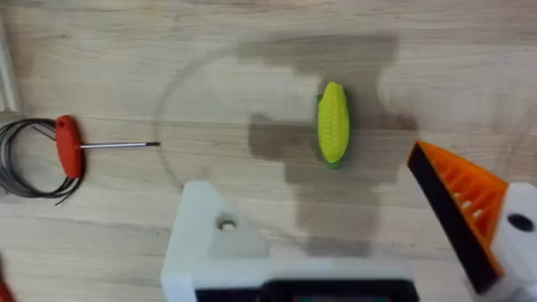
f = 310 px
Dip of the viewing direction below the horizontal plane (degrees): 83
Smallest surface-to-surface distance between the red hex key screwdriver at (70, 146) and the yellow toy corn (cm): 19.5
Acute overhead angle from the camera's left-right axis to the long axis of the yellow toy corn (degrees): 89
